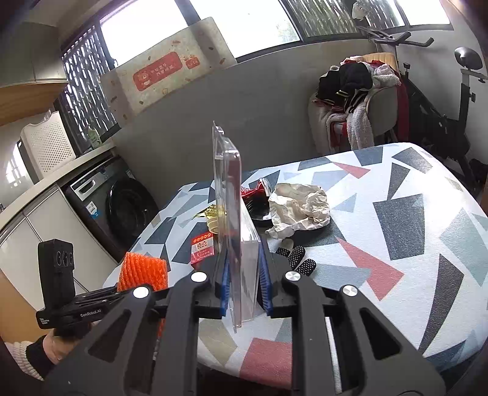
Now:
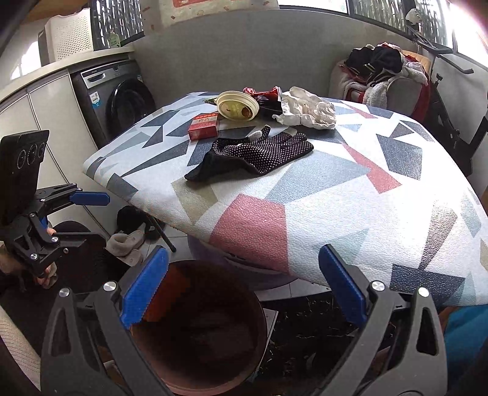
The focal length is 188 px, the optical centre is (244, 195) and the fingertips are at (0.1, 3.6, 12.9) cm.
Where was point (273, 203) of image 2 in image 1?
[283, 344]
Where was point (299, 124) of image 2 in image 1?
[294, 233]
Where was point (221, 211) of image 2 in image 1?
[242, 356]
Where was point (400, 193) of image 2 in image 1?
[403, 286]
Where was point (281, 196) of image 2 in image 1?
[288, 335]
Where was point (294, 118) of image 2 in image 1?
[287, 230]
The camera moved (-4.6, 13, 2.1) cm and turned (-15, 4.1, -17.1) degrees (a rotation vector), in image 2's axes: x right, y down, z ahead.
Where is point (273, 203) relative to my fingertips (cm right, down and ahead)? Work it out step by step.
In image 1: (283, 344)
Lens distortion: too large to triangulate
Estimated depth ≈ 20.1 cm
Right of the camera = (x - centre x) × depth / focal length = (273 - 244) × 20.1 / 188 = 3.1 cm
Down from the camera = (y - centre y) × depth / focal length = (203 - 195) × 20.1 / 188 = 0.9 cm
From the fingertips = (right, down, depth) - fingertips = (3.1, 0.9, 20.1) - (0.1, 3.6, 12.9) = (3.0, -2.7, 7.2) cm
Between the fingers? no
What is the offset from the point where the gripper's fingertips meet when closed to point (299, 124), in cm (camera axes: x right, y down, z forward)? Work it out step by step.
In image 1: (294, 233)
Lens distortion: too large to triangulate
Estimated depth ≈ 31.1 cm
Right of the camera ≈ 10.0 cm
Down from the camera ≈ -12.8 cm
From the fingertips = (right, down, depth) - fingertips = (10.0, -12.8, 31.1) - (0.1, 3.6, 12.9) = (9.9, -16.4, 18.2) cm
Between the fingers? no
